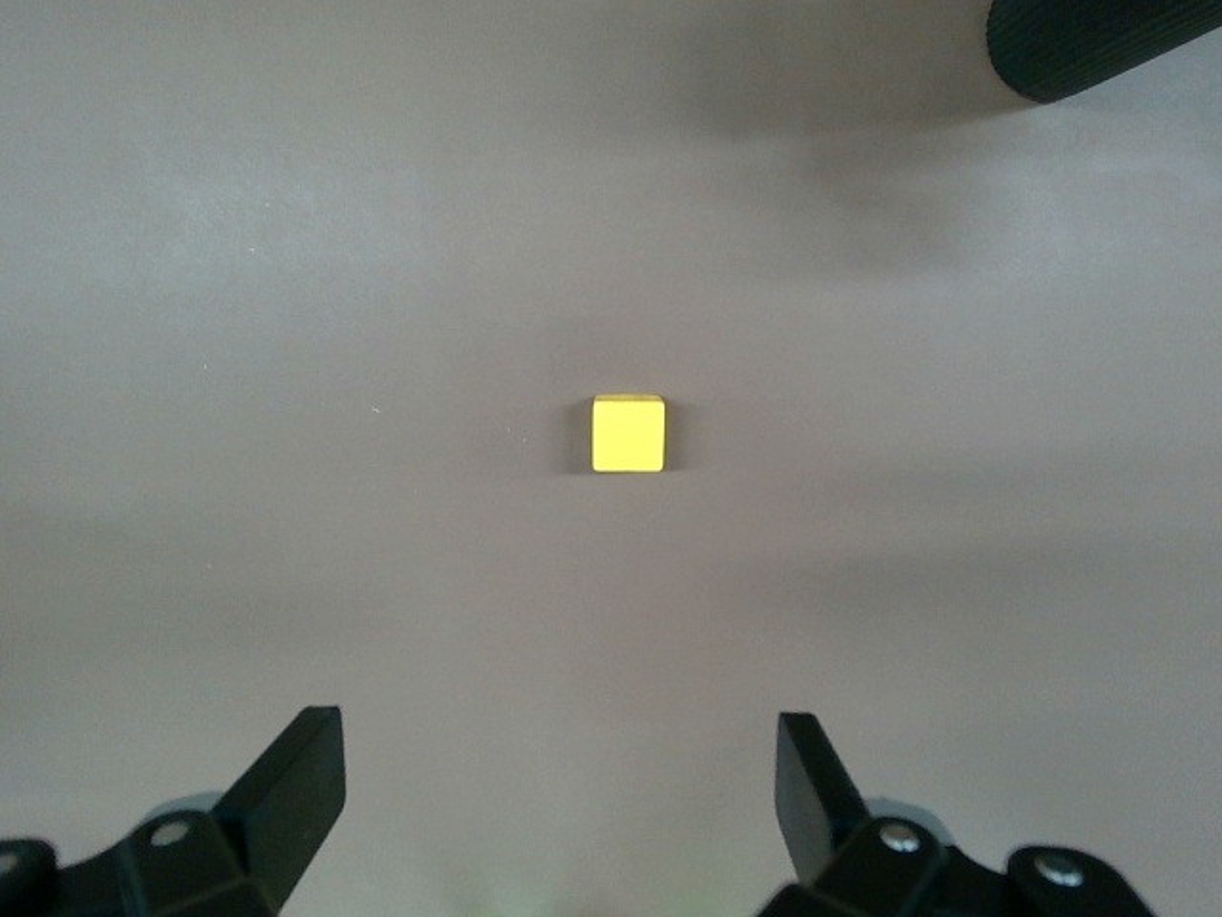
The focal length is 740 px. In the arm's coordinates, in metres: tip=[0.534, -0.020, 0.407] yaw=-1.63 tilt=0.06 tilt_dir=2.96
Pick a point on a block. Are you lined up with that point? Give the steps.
Block: pixel (629, 432)
Where the gripper would land: (598, 459)
Gap right in the image ≈ 0.021 m
Gap up in the image ≈ 0.018 m
Image right, in the arm's axes = (cos(yaw), sin(yaw)) = (cos(-1.63), sin(-1.63)) = (-0.059, -0.998)
Image up, in the arm's axes = (-sin(yaw), cos(yaw)) = (0.998, -0.059)
Move = gap right × image right + gap up × image up = 0.021 × (-0.059, -0.998) + 0.018 × (0.998, -0.059) = (0.017, -0.022) m
New position = tip + move = (0.534, -0.020) + (0.017, -0.022) = (0.551, -0.042) m
Length of the move = √(0.017² + (-0.022)²) = 0.028 m
Lined up (within 0.02 m)? 0.028 ≥ 0.02, so no
